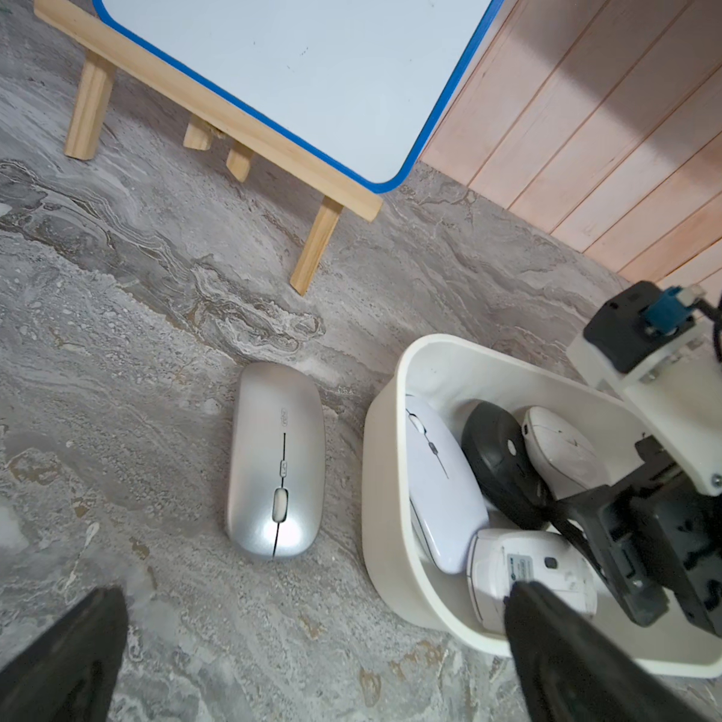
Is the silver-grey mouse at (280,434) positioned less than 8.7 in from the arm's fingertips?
Yes
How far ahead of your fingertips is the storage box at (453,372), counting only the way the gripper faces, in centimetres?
Approx. 18.8 cm
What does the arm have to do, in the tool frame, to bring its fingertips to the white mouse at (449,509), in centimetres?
8.2 cm right, then 9.7 cm down, then 12.4 cm forward
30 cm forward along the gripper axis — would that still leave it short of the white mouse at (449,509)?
No
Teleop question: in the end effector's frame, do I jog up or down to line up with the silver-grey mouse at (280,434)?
Down
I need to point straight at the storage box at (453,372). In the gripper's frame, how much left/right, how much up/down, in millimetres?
95 mm right, then 41 mm down
